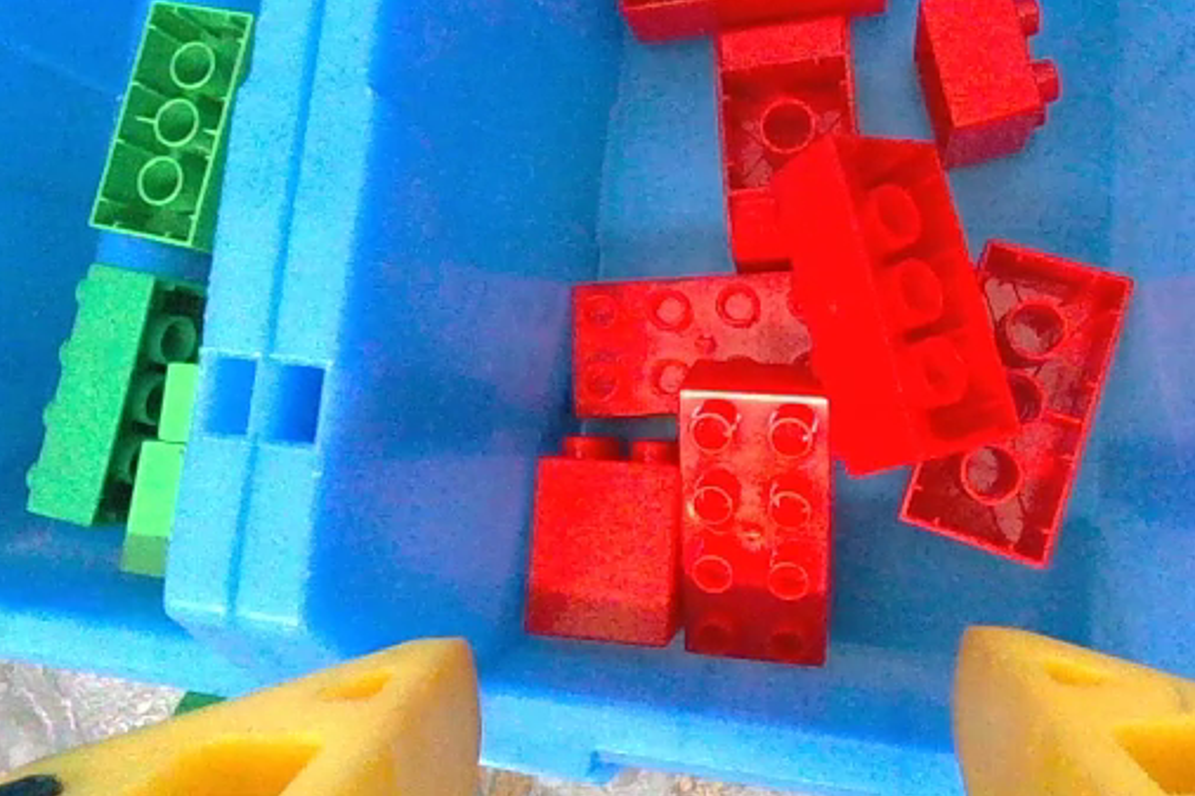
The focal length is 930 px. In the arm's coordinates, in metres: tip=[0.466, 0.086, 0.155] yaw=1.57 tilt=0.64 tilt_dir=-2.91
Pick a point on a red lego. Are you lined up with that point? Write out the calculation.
Red lego: pixel (995, 494)
Going straight down, the gripper lands at: (798, 583)
Gap right in the picture ≈ 0.041 m
Gap up in the picture ≈ 0.017 m
Picture right, in the arm's axes = (cos(yaw), sin(yaw)) = (cos(1.57), sin(1.57)) = (0.001, 1.000)
Picture up, in the arm's axes = (-sin(yaw), cos(yaw)) = (-1.000, 0.001)
Move = gap right · picture right + gap up · picture up = 0.041 · (0.001, 1.000) + 0.017 · (-1.000, 0.001) = (-0.017, 0.041) m
Goal = tip + move = (0.466, 0.086) + (-0.017, 0.041) = (0.449, 0.127) m
Distance to move = √((-0.017)² + 0.041²) = 0.044 m
Lined up (within 0.02 m)? 0.044 ≥ 0.02, so no
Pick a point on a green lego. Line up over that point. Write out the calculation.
Green lego: pixel (133, 322)
Going straight down, the gripper lands at: (798, 583)
Gap right in the picture ≈ -0.161 m
Gap up in the picture ≈ 0.063 m
Picture right, in the arm's axes = (cos(yaw), sin(yaw)) = (cos(1.57), sin(1.57)) = (0.001, 1.000)
Picture up, in the arm's axes = (-sin(yaw), cos(yaw)) = (-1.000, 0.001)
Move = gap right · picture right + gap up · picture up = -0.161 · (0.001, 1.000) + 0.063 · (-1.000, 0.001) = (-0.063, -0.161) m
Goal = tip + move = (0.466, 0.086) + (-0.063, -0.161) = (0.403, -0.075) m
Distance to move = √((-0.063)² + (-0.161)²) = 0.173 m
Lined up before the move (within 0.02 m)? 0.173 ≥ 0.02, so no
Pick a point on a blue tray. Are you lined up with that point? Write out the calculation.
Blue tray: pixel (459, 145)
Going straight down, the gripper lands at: (798, 583)
Gap right in the picture ≈ -0.052 m
Gap up in the picture ≈ 0.080 m
Picture right, in the arm's axes = (cos(yaw), sin(yaw)) = (cos(1.57), sin(1.57)) = (0.001, 1.000)
Picture up, in the arm's axes = (-sin(yaw), cos(yaw)) = (-1.000, 0.001)
Move = gap right · picture right + gap up · picture up = -0.052 · (0.001, 1.000) + 0.080 · (-1.000, 0.001) = (-0.080, -0.052) m
Goal = tip + move = (0.466, 0.086) + (-0.080, -0.052) = (0.386, 0.034) m
Distance to move = √((-0.080)² + (-0.052)²) = 0.095 m
Lined up (within 0.02 m)? 0.095 ≥ 0.02, so no
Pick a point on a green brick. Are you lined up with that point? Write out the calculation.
Green brick: pixel (161, 185)
Going straight down, the gripper lands at: (798, 583)
Gap right in the picture ≈ -0.167 m
Gap up in the picture ≈ 0.103 m
Picture right, in the arm's axes = (cos(yaw), sin(yaw)) = (cos(1.57), sin(1.57)) = (0.001, 1.000)
Picture up, in the arm's axes = (-sin(yaw), cos(yaw)) = (-1.000, 0.001)
Move = gap right · picture right + gap up · picture up = -0.167 · (0.001, 1.000) + 0.103 · (-1.000, 0.001) = (-0.103, -0.167) m
Goal = tip + move = (0.466, 0.086) + (-0.103, -0.167) = (0.363, -0.081) m
Distance to move = √((-0.103)² + (-0.167)²) = 0.196 m
Lined up (within 0.02 m)? 0.196 ≥ 0.02, so no
